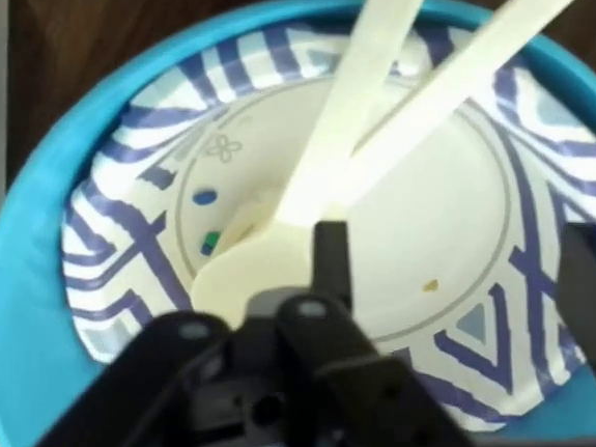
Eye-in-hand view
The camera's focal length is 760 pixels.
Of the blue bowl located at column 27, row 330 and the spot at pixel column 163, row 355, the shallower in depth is the spot at pixel column 163, row 355.
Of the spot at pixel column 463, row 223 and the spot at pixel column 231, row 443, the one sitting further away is the spot at pixel column 463, row 223.
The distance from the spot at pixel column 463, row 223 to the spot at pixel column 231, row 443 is 0.13 meters.
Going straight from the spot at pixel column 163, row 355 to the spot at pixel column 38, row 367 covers 0.10 meters.
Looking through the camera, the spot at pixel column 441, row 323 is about 0.24 meters away.
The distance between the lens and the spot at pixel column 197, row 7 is 0.21 meters.
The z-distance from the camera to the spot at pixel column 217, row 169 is 0.22 meters.
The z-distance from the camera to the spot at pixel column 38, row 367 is 0.20 meters.
